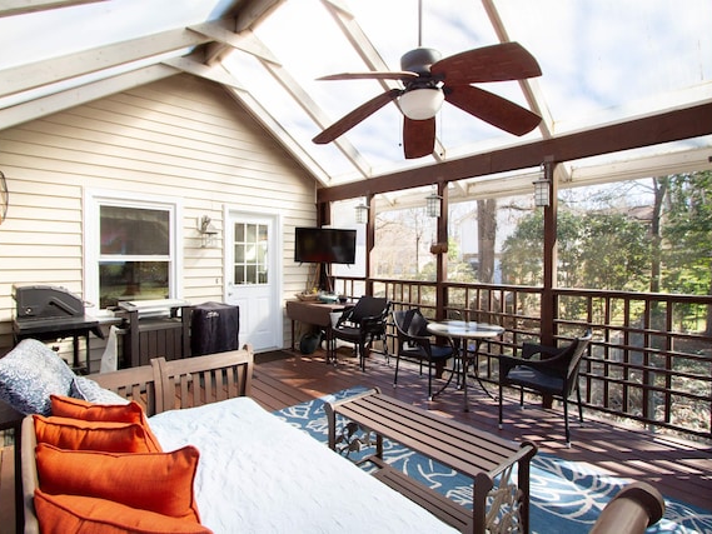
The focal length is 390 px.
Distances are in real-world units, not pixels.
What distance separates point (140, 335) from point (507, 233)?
7.29m

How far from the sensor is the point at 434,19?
317 cm

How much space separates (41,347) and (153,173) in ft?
11.0

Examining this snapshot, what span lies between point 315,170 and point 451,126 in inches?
98.7

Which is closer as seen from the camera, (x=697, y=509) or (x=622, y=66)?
(x=697, y=509)

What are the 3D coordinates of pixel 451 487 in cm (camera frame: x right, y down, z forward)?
(61, 142, 249)

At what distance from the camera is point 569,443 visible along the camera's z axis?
10.1 feet

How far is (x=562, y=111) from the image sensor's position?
3615 mm

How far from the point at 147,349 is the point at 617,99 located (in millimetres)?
4977

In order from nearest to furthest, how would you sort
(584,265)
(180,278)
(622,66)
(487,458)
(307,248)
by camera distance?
(487,458) < (622,66) < (180,278) < (307,248) < (584,265)

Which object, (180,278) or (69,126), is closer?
(69,126)

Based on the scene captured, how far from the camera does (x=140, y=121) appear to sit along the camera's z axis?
15.4ft

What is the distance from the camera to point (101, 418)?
149 centimetres

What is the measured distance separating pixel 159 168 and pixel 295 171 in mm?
2011

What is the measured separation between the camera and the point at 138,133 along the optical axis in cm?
467

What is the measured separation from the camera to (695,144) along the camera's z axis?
11.9ft

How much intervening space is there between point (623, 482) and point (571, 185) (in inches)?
133

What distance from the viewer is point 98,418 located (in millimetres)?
1481

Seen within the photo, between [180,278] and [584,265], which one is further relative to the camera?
[584,265]

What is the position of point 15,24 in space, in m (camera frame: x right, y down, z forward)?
(-1.89, -1.35, 2.19)

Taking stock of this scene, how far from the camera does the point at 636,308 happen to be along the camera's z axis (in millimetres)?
6908

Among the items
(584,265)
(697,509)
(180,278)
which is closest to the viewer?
(697,509)

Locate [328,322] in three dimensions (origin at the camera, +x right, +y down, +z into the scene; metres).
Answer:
(-0.37, 0.76, 5.35)
